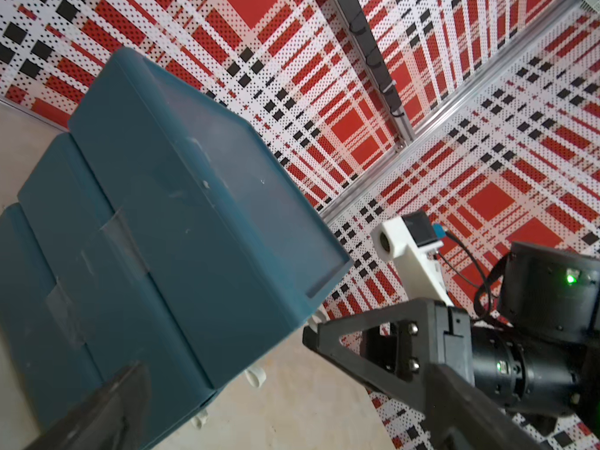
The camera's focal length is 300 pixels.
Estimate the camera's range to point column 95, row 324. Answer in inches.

Point column 95, row 324 lies at roughly 7.6 in from the camera.

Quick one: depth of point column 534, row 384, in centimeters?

Point column 534, row 384 sits 23.1 cm from the camera.

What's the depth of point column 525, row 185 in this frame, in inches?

Point column 525, row 185 has a depth from the camera of 28.4 in.

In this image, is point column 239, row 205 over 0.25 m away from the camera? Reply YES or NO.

NO.

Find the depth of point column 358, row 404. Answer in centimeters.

Point column 358, row 404 has a depth from the camera of 62.8 cm.

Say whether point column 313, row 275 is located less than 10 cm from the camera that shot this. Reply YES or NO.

NO.

